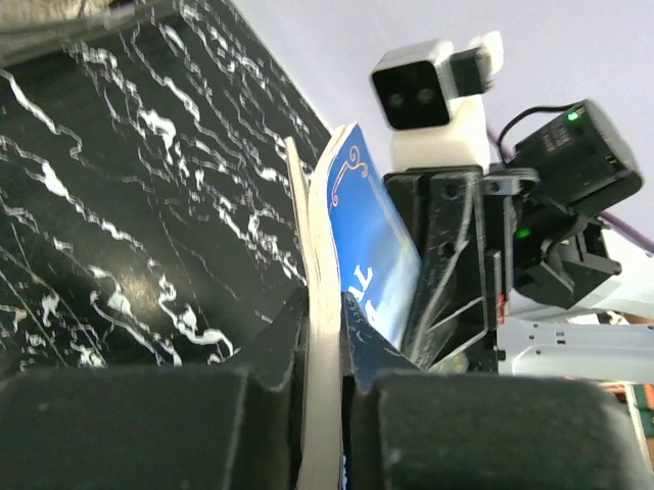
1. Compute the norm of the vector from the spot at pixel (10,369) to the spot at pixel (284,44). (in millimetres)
546
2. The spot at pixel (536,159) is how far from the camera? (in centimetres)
27.2
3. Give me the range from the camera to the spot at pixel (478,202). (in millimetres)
220
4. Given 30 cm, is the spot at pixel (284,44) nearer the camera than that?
No.
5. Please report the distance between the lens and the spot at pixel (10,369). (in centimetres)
25.8
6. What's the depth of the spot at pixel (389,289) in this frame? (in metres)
0.195
